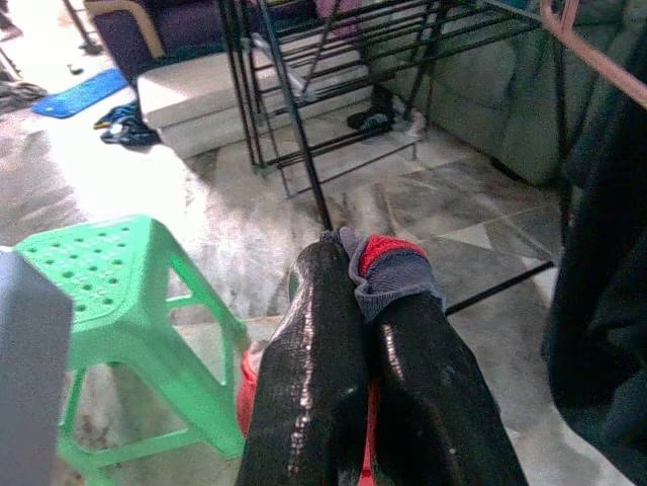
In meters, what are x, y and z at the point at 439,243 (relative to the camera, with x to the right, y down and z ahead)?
(0.279, 0.005, 1.021)

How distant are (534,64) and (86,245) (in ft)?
3.06

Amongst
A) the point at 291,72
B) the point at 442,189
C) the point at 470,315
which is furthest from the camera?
the point at 442,189

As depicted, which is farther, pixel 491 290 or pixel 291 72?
pixel 491 290

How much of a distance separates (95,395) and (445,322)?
99.1cm

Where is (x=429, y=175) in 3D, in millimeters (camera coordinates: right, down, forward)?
(298, -193, 1202)

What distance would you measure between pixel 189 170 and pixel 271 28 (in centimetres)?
85.1

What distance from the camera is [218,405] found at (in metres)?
0.65

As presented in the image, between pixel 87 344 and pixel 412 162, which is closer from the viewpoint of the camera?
pixel 87 344

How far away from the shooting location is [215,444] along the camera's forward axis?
694mm

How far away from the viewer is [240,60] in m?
0.88

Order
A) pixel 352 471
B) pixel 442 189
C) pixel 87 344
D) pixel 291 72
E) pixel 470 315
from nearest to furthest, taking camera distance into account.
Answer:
1. pixel 352 471
2. pixel 87 344
3. pixel 291 72
4. pixel 470 315
5. pixel 442 189

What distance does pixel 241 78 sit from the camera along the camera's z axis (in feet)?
3.15

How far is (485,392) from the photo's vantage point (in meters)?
0.06

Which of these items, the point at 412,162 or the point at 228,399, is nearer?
the point at 228,399

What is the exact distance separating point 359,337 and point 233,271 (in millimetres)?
1011

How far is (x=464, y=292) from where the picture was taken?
0.91 metres

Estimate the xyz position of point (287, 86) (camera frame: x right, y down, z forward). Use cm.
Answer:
(-6.1, -23.7, 62.5)

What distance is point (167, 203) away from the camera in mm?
1273

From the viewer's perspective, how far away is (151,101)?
1.33m

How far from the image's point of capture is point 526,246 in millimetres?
975

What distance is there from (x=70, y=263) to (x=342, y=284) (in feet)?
2.07

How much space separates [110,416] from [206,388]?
1.141 feet
